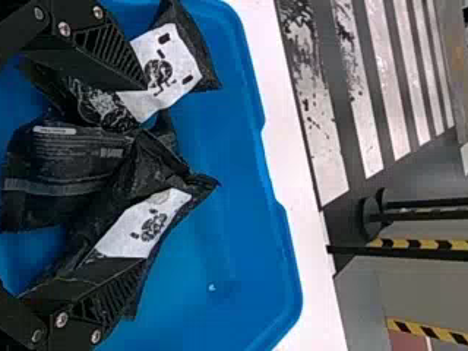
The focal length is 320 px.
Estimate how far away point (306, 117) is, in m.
1.938
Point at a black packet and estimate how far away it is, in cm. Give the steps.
Position in the image: (66, 157)
Opposite edges: (39, 227), (77, 126)
Size in the image = sqrt((77 - 39)**2 + (227 - 126)**2) = 108 px
Real size ~ 7.3 cm
Distance = focal length * real size / size in the image = 320 * 7.3 / 108 = 21.6 cm
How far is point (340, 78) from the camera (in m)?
2.338
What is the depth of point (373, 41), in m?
2.954
